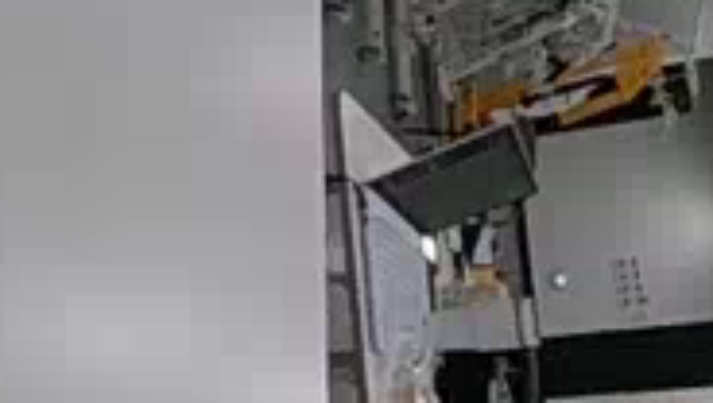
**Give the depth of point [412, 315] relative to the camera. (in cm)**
139.3 centimetres

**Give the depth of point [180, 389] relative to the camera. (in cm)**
42.6 centimetres

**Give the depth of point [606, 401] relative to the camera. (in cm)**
792.8 centimetres

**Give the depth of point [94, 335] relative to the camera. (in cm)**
35.8 centimetres

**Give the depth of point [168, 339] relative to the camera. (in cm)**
42.0 centimetres

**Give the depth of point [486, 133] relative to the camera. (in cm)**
121.6 centimetres

